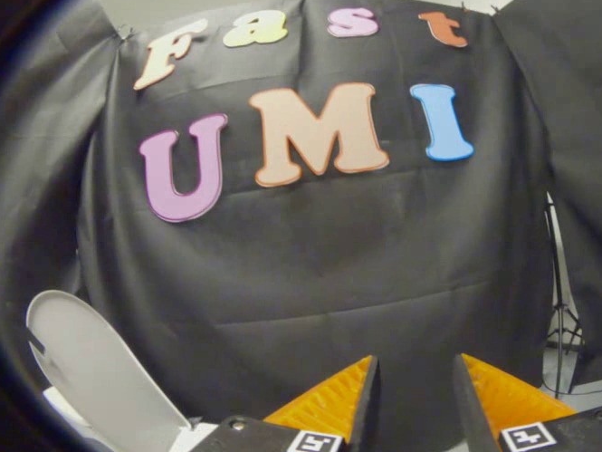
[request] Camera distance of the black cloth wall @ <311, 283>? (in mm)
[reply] 727 mm.
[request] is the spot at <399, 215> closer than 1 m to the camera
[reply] Yes.
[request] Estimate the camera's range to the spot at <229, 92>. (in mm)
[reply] 778 mm.
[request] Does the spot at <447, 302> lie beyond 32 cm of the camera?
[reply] Yes.
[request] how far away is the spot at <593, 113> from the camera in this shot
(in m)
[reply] 0.498 m.
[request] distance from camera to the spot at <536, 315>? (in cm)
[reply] 76.8 cm.
